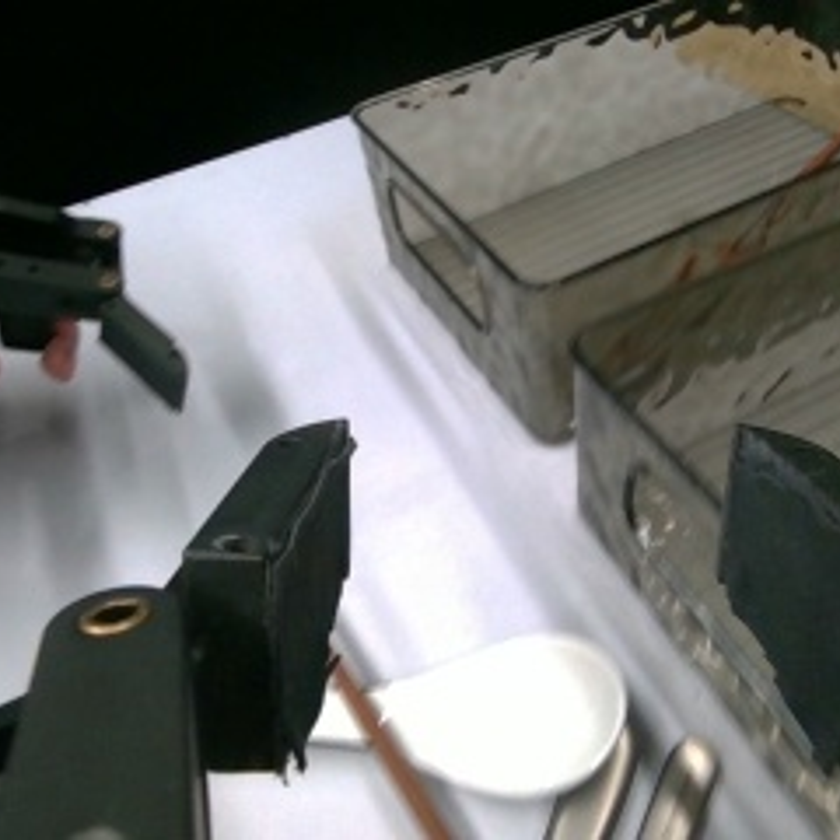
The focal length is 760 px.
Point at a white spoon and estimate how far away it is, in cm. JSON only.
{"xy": [505, 712], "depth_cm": 20.8}
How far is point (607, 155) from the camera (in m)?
0.402
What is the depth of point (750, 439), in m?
0.092
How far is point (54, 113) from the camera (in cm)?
52.1
